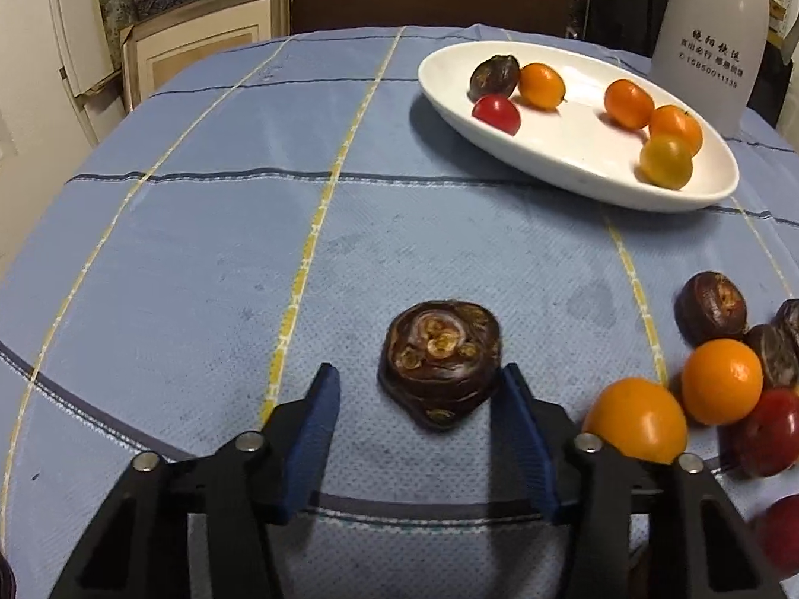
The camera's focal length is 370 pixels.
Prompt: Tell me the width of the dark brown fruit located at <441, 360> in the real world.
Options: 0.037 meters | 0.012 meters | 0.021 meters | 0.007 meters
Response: 0.037 meters

